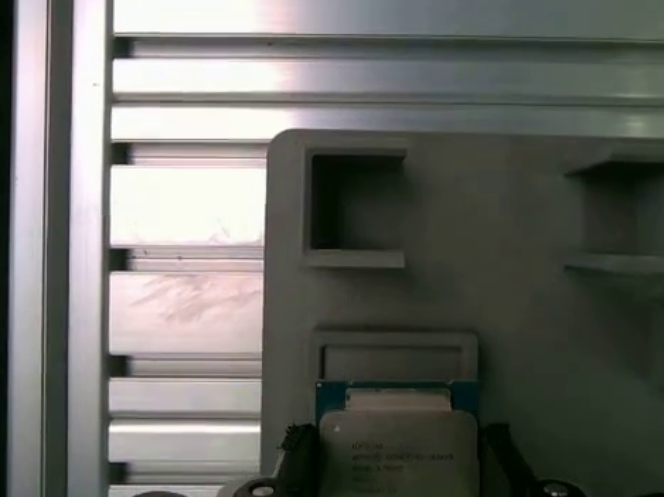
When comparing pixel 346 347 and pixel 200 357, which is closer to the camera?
pixel 346 347

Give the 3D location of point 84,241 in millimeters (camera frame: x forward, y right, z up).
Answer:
(215, -93, 3)

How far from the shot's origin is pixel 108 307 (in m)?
0.22

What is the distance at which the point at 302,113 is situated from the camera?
0.21m

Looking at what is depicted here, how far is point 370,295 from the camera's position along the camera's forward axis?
205 millimetres

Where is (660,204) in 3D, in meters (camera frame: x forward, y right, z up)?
(0.181, 0.110, 0.015)

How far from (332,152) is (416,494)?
3.85 inches

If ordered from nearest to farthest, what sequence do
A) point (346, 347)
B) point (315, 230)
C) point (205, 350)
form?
point (315, 230)
point (346, 347)
point (205, 350)

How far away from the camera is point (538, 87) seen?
206mm

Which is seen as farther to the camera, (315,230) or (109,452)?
(109,452)

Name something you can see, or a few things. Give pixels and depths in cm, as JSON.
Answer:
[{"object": "grey fixture block", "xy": [520, 329], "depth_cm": 20.2}]

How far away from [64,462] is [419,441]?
144mm

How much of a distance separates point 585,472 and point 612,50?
6.23 inches

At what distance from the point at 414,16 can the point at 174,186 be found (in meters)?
0.11

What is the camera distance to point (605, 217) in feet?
0.65

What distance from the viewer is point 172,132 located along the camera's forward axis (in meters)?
0.21

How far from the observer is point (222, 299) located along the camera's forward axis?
21.3cm

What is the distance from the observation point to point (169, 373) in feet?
0.71
